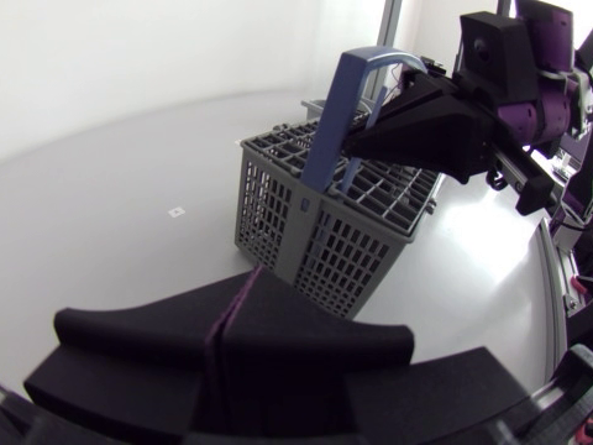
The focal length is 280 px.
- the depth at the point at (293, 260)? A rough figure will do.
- 20 cm
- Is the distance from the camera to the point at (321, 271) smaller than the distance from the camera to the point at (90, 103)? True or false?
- true
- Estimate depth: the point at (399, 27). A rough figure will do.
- 149 cm
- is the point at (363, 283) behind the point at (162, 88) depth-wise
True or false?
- false
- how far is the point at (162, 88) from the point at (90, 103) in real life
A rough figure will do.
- 19 cm
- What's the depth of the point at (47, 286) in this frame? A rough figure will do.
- 19 cm
